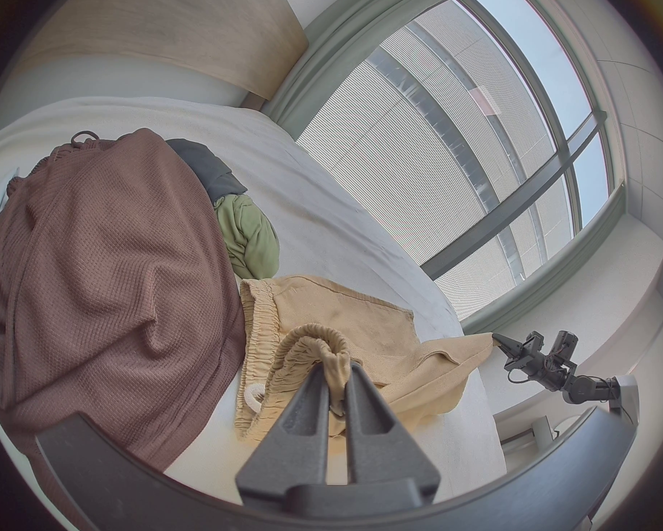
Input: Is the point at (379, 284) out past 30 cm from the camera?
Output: Yes.
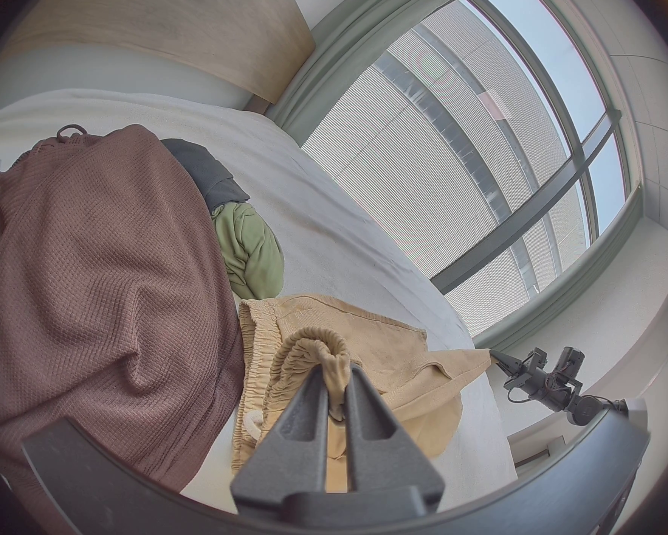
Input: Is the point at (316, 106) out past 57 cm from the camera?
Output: Yes.
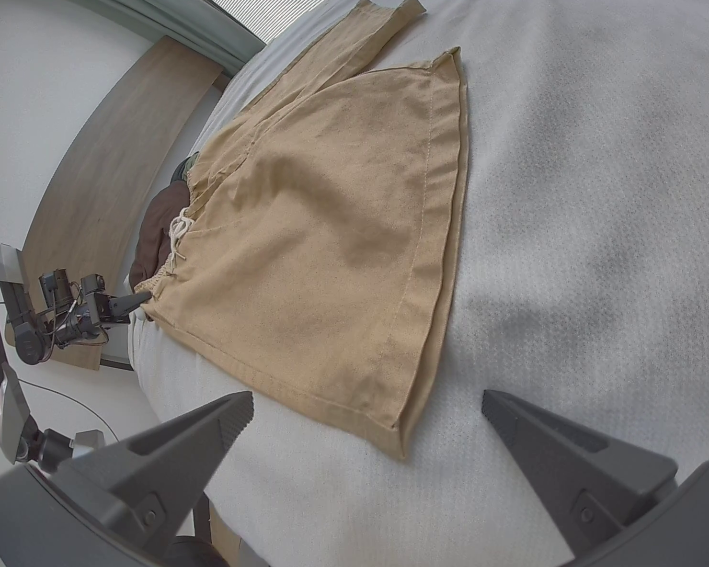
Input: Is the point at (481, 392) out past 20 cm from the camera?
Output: No.
